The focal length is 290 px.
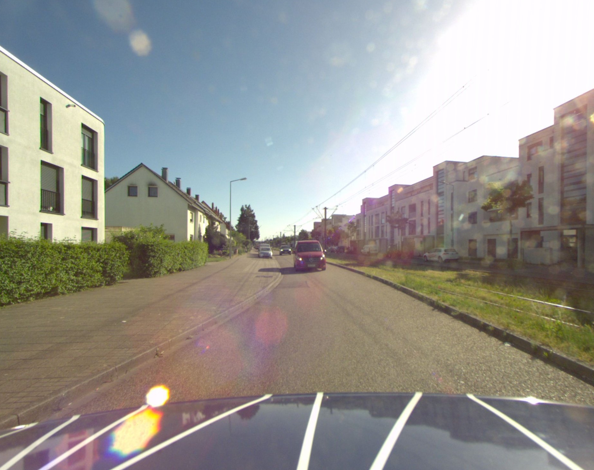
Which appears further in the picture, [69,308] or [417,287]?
[417,287]

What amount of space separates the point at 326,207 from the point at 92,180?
29.9 metres

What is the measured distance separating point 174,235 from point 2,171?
87.5ft

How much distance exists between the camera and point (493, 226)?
31.7 meters

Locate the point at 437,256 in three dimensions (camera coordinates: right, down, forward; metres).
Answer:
(13.88, 2.15, 27.45)

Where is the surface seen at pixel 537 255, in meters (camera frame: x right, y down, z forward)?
(18.70, 1.62, 21.05)

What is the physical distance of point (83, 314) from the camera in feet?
22.7

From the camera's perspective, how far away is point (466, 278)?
13.8 metres

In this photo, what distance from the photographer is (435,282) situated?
1259 cm

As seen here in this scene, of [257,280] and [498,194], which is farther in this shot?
[498,194]

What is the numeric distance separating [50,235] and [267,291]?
11.6 m

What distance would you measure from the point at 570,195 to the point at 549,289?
1949 cm

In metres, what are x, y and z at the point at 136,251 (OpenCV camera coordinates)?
(-6.67, 0.73, 12.89)

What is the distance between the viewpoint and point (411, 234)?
158ft

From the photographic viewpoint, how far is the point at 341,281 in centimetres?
1323

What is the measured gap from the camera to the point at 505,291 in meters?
9.44

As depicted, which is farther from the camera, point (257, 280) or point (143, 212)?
point (143, 212)

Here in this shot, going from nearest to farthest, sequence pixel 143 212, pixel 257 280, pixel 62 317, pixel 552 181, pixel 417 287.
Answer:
pixel 62 317
pixel 417 287
pixel 257 280
pixel 552 181
pixel 143 212

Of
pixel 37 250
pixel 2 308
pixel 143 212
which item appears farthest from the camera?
pixel 143 212

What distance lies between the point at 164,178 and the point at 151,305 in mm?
34390

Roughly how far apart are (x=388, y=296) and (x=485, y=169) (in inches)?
1303

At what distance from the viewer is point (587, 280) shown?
1363cm

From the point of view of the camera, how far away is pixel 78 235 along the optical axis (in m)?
16.8
